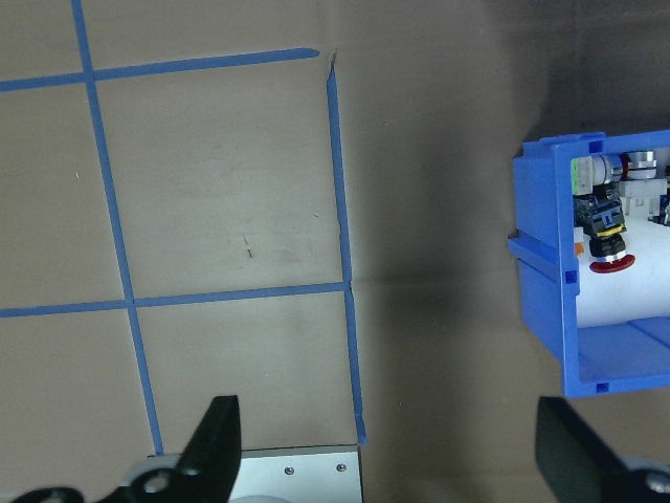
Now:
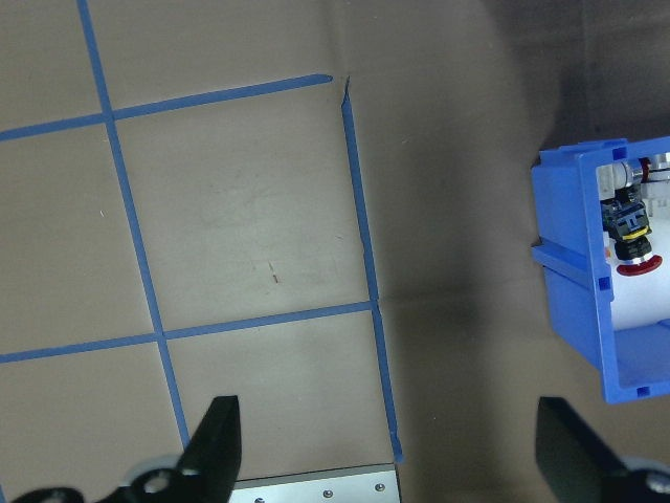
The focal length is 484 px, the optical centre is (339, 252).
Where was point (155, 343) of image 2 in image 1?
[125, 310]
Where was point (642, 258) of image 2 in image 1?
[615, 256]
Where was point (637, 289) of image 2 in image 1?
[608, 287]
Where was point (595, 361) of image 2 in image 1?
[558, 354]
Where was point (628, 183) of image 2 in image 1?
[607, 180]
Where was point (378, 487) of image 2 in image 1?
[339, 468]
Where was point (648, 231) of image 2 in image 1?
[623, 229]
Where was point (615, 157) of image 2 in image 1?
[590, 150]
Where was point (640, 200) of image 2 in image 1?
[617, 198]
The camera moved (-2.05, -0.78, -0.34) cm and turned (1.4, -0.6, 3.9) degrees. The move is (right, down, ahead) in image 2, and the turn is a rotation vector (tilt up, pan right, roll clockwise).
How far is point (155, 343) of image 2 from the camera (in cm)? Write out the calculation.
Match in image 1: (125, 310)
Lens distortion: small
With the camera's turn undone = (125, 310) rotated by (-1.4, 0.6, -3.9) degrees = (135, 336)
Parallax in x = 135 - 155 = -20 px
Pixels from centre = 135 - 339 = -204 px
Depth = (focal length × move right - pixels from centre × move ahead) / parallax = (484 × (-2.05) - (-204) × (-0.34)) / (-20) = (-992.2 - 69.36) / (-20) = -1061.56 / (-20) = 53.1 cm
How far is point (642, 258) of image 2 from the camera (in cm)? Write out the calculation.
Match in image 1: (615, 256)
Lens distortion: small
With the camera's turn undone = (615, 256) rotated by (-1.4, 0.6, -3.9) degrees = (622, 249)
Parallax in x = 622 - 642 = -20 px
Pixels from centre = 622 - 339 = 283 px
Depth = (focal length × move right - pixels from centre × move ahead) / parallax = (484 × (-2.05) - 283 × (-0.34)) / (-20) = (-992.2 - (-96.22)) / (-20) = -895.98 / (-20) = 44.8 cm
